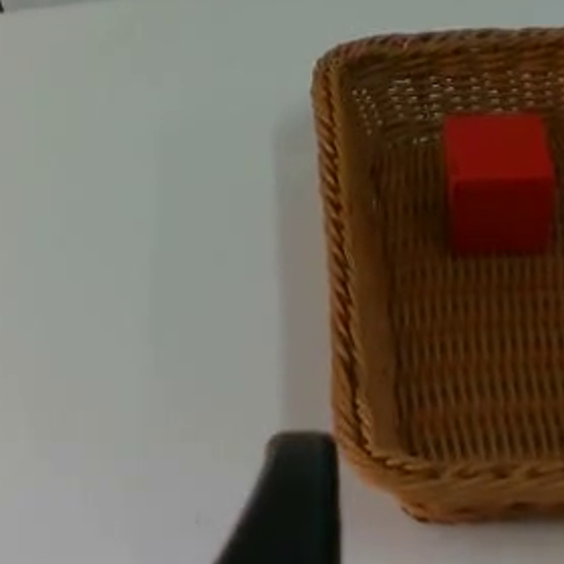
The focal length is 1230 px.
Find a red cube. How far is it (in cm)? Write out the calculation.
Pixel: (502, 184)
Edge pixels: (497, 116), (502, 251)
Size in pixels = √((502 - 497)² + (251 - 116)²) = 135 px
Physical size ≈ 6.8 cm
Depth = focal length · physical size / size in pixels = 1230 · 6.8 / 135 = 62.0 cm
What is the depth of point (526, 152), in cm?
60.6
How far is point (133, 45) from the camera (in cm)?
81.4
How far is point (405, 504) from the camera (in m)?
0.535
